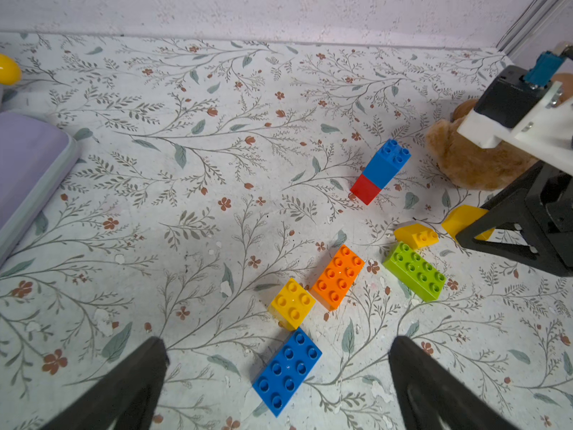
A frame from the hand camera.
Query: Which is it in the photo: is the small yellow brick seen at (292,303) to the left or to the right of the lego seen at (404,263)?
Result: left
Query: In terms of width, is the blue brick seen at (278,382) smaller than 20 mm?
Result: no
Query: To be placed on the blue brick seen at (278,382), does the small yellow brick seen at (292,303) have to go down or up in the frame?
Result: down
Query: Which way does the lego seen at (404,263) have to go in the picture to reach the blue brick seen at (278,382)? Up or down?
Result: down
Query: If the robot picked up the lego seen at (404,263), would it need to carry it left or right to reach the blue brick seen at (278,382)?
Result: left
